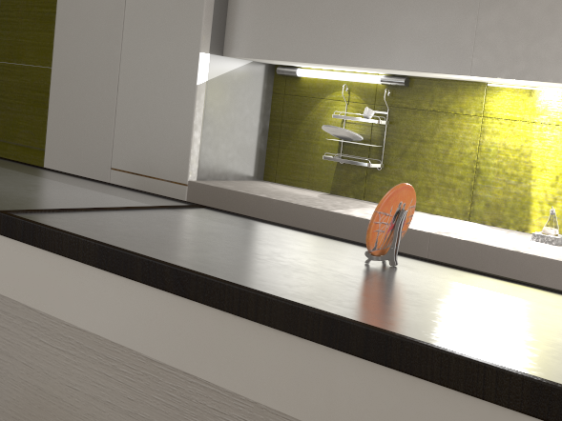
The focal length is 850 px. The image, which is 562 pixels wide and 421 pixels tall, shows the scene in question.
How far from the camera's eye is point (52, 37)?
169 inches

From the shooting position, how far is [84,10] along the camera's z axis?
4126 millimetres

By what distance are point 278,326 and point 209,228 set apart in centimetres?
75

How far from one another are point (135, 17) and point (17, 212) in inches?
77.6

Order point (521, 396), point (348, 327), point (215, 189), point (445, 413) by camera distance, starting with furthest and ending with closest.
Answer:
point (215, 189) > point (348, 327) > point (445, 413) > point (521, 396)

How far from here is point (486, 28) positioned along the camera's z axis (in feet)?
9.27

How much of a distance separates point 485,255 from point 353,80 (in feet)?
3.89

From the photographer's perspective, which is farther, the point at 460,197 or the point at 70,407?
the point at 460,197

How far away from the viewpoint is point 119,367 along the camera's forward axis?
2.13m

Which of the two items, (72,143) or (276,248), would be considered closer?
(276,248)

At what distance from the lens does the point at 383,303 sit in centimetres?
154

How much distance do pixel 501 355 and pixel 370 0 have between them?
84.0 inches

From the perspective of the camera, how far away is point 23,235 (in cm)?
201

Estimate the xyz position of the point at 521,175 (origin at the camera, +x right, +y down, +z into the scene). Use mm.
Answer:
(901, -130, 3110)

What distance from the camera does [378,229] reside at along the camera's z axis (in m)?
1.87

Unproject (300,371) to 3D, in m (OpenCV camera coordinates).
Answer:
(0.03, 0.28, 1.46)

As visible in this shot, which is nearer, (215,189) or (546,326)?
(546,326)

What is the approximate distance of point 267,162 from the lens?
3987 mm

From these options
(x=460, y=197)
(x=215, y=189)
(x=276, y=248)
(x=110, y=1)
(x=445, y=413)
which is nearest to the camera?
(x=445, y=413)

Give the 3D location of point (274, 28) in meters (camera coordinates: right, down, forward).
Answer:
(-0.03, -0.75, 3.48)

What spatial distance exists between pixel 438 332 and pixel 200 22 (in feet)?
8.19

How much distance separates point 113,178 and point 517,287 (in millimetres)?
2564

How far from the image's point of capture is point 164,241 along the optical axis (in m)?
1.94
